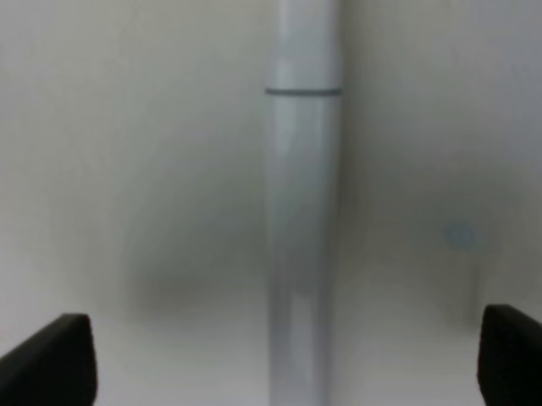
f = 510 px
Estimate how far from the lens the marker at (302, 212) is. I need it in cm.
11.3 centimetres.

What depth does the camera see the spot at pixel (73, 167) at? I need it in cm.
12.6 centimetres.

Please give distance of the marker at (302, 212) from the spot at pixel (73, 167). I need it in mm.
58 millimetres.

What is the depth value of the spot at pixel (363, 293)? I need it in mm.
132 millimetres.

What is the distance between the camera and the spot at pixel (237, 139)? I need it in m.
0.121 metres.

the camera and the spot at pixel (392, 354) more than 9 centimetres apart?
Yes.

